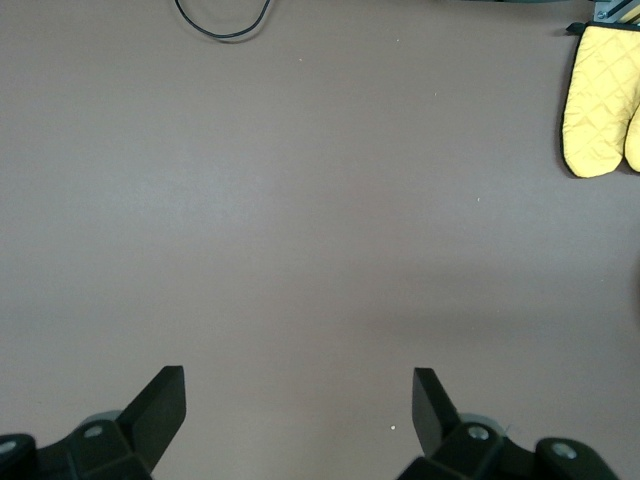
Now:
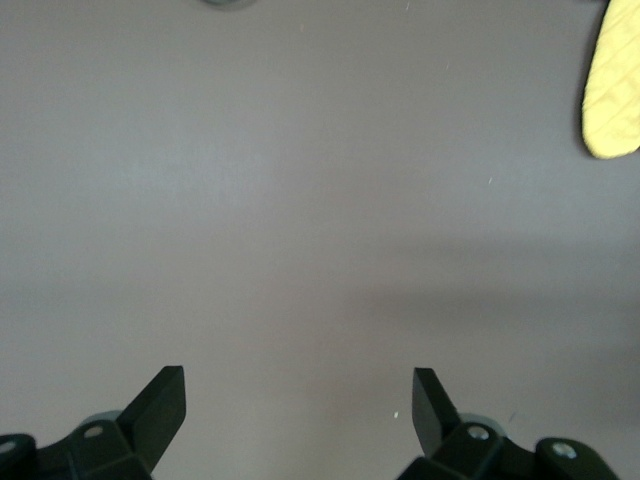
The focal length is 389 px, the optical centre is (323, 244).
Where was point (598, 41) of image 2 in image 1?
[574, 70]
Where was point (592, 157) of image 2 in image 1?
[573, 176]
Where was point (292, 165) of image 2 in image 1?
[291, 185]
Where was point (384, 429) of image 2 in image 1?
[381, 441]
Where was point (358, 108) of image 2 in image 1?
[353, 132]
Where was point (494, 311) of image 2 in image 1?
[485, 324]
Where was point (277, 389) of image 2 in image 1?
[276, 401]
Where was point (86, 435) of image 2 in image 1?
on the gripper
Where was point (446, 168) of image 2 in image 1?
[436, 187]
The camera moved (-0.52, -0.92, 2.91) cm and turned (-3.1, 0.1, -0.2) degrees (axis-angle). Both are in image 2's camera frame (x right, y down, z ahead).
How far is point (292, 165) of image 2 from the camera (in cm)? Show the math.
In image 1: (291, 185)
Lens distortion: small
With the camera's turn undone = (291, 185) rotated by (3.1, -0.1, 0.2) degrees = (290, 163)
Disparity in x = 290 - 292 = -2 px, too small to triangulate
Depth ~ 57.6 cm
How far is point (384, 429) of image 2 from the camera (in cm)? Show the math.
In image 1: (381, 441)
Lens distortion: small
With the camera's turn undone = (381, 441) rotated by (3.1, -0.1, 0.2) degrees = (378, 415)
Disparity in y = 415 - 429 = -14 px
Pixels from centre = 415 - 244 = 171 px
Depth = (focal length * move down - pixels from centre * move ahead) / disparity = (389 * (-0.92) - 171 * 2.91) / (-14) = (-357.88 - 497.61) / (-14) = -855.49 / (-14) = 61.1 cm
